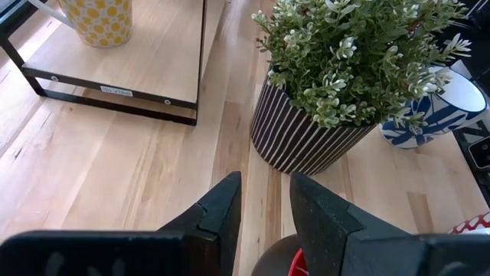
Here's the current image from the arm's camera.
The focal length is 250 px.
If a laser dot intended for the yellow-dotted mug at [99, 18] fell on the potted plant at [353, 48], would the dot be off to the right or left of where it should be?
right
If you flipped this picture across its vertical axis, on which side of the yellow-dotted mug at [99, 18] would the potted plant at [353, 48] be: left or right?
left
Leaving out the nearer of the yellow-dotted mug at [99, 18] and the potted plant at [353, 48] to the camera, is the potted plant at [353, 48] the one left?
no
